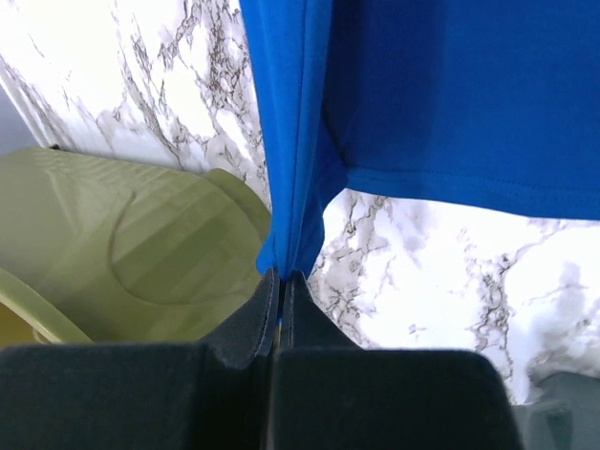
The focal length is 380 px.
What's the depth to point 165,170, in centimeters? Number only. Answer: 29.5
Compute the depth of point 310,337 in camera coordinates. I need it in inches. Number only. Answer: 3.2
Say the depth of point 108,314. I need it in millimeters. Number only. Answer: 193
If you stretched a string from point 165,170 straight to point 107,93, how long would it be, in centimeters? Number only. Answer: 9.6
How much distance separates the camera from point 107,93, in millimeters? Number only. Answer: 322
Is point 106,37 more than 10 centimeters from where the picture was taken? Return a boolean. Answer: true
